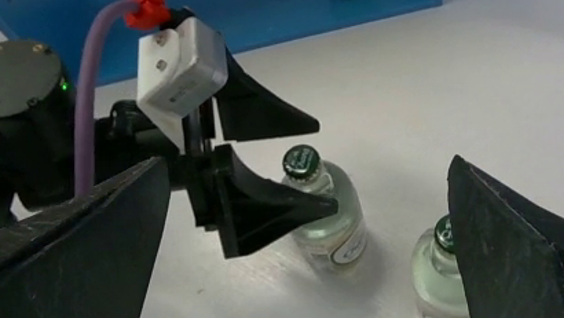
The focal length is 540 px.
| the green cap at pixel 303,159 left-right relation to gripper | Left. |
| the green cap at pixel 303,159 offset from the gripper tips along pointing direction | 5.4 inches. |
